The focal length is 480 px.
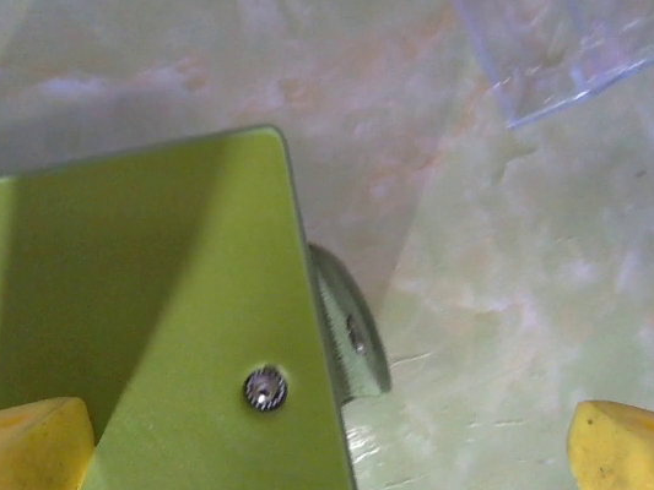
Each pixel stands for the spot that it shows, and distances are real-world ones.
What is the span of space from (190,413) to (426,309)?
0.091 m

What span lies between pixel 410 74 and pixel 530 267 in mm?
86

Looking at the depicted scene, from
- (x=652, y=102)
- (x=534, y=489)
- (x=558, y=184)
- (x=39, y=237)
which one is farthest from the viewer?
(x=652, y=102)

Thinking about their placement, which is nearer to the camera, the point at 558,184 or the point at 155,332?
the point at 155,332

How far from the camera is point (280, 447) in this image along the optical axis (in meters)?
0.096

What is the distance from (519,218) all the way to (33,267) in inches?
6.35

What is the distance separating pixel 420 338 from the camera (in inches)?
6.28

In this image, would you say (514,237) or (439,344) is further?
(514,237)

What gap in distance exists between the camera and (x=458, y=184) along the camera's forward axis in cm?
17.3

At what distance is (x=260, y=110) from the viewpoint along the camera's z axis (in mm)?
142

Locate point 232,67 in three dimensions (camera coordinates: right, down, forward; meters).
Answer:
(-0.028, -0.052, 0.140)

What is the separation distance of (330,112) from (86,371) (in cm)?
10.2

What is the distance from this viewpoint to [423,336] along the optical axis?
0.526ft

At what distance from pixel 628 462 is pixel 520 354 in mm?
107

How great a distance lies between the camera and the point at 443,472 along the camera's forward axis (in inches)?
6.25

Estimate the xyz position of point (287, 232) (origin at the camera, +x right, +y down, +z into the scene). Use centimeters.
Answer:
(-0.8, -0.3, 9.7)

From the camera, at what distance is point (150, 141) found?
12.8cm

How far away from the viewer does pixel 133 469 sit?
93 mm

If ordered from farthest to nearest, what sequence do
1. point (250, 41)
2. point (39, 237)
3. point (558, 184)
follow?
point (558, 184) > point (250, 41) > point (39, 237)

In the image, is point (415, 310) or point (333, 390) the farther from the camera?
point (415, 310)

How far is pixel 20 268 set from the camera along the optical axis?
91 millimetres

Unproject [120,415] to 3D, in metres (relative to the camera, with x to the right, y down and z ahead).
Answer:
(-0.040, 0.033, 0.093)

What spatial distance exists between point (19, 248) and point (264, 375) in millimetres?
53
